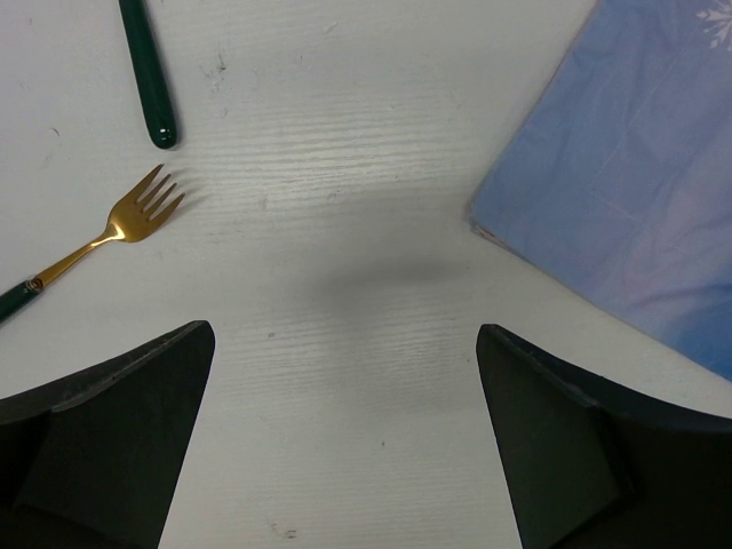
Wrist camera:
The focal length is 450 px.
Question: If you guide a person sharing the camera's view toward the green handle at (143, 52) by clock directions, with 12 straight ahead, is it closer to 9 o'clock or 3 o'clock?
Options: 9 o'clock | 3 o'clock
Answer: 9 o'clock

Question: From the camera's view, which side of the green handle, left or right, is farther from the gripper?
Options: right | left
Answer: left

